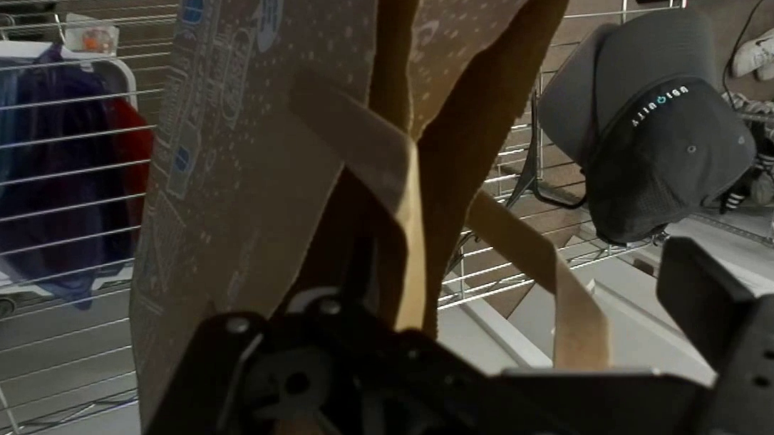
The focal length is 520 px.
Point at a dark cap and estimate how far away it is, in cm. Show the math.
Pixel: (638, 118)
Endpoints: (600, 27), (696, 208)
Apparent span = sqrt((696 - 600)^2 + (208 - 27)^2) = 205 px
Actual span: about 23.4 cm
Depth = focal length * actual span / apparent span = 520 * 23.4 / 205 = 59.4 cm
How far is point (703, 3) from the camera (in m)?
1.99
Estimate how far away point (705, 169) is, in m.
0.57
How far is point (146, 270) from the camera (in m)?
0.40
